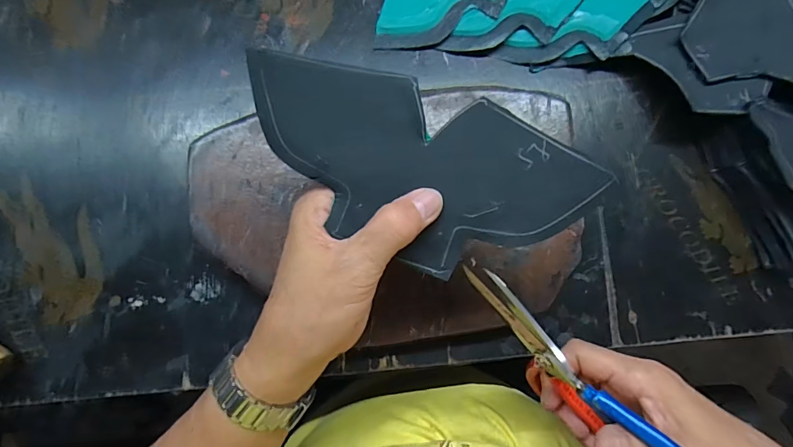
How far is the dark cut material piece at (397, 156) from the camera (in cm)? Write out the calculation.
Edges: (246, 49), (605, 189)
True size ≈ 19.6 cm
Size in pixels = sqrt((605 - 246)^2 + (189 - 49)^2) = 385 px
Focal length ≈ 420 px
Depth = focal length * true size / size in pixels = 420 * 19.6 / 385 = 21.4 cm
